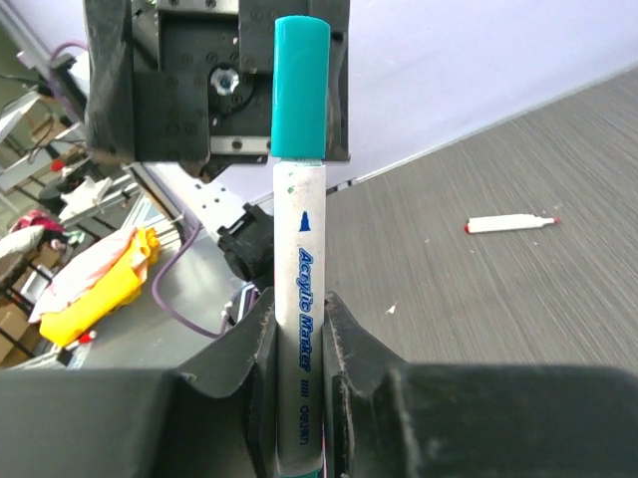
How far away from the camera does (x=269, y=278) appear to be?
0.610 meters

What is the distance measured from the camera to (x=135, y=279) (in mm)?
797

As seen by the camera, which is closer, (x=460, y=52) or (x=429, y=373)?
(x=429, y=373)

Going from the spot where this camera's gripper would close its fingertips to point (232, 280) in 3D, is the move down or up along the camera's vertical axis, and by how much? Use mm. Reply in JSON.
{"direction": "down", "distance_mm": 53}

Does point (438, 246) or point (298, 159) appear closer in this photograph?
point (298, 159)

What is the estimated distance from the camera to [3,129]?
0.624 metres

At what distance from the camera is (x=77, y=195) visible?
1399mm

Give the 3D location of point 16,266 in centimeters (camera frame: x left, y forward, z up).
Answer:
(144.6, 200.3, -13.1)

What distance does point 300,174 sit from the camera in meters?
0.101

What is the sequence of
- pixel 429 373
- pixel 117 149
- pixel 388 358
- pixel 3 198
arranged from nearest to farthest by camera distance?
1. pixel 429 373
2. pixel 388 358
3. pixel 117 149
4. pixel 3 198

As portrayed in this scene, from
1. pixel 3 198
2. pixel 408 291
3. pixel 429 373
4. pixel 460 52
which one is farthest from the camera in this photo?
pixel 3 198

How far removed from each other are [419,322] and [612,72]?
2.023ft

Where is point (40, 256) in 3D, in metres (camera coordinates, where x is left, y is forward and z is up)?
(2.057, 3.105, -0.129)

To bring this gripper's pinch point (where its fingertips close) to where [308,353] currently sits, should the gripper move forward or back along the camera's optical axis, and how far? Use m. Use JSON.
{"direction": "back", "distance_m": 0.042}

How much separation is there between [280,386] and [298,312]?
2.0 cm

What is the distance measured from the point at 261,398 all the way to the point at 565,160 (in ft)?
2.109

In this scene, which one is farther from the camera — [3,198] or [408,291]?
[3,198]

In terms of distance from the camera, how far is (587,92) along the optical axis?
68.9cm

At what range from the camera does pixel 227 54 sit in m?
0.241

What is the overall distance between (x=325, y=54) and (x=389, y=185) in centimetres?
66.8

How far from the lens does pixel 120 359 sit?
724mm

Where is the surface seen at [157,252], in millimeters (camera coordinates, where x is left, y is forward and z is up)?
(352, 928, -29)

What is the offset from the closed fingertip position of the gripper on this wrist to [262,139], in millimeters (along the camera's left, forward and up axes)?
(26, 103, 78)

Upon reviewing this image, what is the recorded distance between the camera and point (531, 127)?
2.259ft

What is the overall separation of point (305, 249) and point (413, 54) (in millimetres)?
733

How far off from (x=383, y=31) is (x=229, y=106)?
569mm

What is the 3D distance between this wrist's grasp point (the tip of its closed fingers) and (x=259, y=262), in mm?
422
